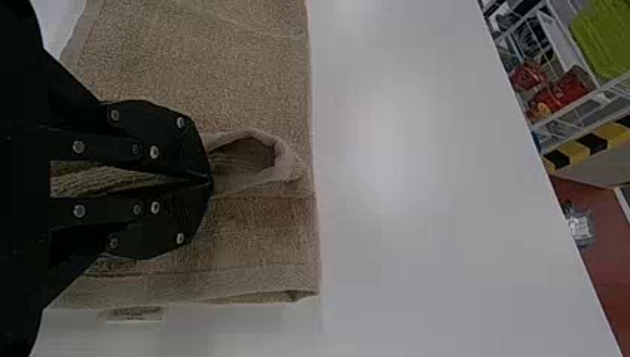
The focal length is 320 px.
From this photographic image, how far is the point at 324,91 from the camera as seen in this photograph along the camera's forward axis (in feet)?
1.00

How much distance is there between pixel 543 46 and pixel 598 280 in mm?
1474

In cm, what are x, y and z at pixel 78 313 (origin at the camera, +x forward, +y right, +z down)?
(16.2, -12.3, 6.9)

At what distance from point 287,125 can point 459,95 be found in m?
0.27

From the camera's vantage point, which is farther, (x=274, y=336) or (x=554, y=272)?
(x=554, y=272)

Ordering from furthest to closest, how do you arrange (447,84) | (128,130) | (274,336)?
1. (447,84)
2. (274,336)
3. (128,130)

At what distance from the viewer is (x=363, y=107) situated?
31.8 centimetres

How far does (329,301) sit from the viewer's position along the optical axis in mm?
220

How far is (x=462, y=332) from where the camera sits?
25.5 centimetres

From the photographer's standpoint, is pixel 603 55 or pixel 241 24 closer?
pixel 241 24

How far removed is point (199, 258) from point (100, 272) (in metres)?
0.05

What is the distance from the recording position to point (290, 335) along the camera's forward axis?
0.656 ft

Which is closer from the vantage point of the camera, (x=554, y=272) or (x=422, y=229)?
(x=422, y=229)

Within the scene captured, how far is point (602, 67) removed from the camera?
1.16 metres

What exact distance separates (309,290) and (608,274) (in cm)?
248.6

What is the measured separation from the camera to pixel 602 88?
3.624 feet

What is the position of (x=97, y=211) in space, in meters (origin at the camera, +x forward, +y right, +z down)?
(0.123, -0.086, 0.013)

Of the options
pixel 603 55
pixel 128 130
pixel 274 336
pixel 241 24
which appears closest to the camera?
pixel 128 130

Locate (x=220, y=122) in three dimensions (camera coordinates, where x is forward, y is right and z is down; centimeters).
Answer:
(22.4, -6.9, -3.8)

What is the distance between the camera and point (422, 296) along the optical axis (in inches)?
9.98

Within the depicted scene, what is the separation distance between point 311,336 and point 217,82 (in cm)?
18.8

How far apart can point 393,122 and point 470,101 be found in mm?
147

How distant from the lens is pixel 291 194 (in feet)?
0.72
